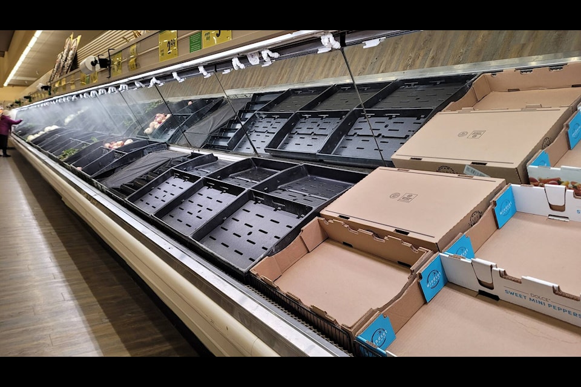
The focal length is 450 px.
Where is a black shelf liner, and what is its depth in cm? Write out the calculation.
Pixel: (250, 230)
Edges: (206, 251), (310, 206)
Span in pixels = sqrt((310 - 206)**2 + (251 - 206)**2) = 113 px
True span ~ 31.5 cm
Depth = focal length * true span / span in pixels = 450 * 31.5 / 113 = 125.4 cm
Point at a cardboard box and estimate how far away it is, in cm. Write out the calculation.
Pixel: (350, 282)
Edges: (252, 268), (432, 295)
Span in pixels = sqrt((432 - 252)**2 + (295 - 268)**2) = 182 px
True span ~ 38.7 cm
Depth = focal length * true span / span in pixels = 450 * 38.7 / 182 = 95.7 cm
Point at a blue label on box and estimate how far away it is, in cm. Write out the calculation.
Pixel: (433, 279)
Edges: (426, 302), (439, 254)
Span in pixels = sqrt((439 - 426)**2 + (302 - 254)**2) = 50 px
True span ~ 9.3 cm
Depth = focal length * true span / span in pixels = 450 * 9.3 / 50 = 83.7 cm
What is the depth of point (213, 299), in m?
1.077
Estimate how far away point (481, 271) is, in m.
0.819
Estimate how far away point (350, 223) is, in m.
1.066
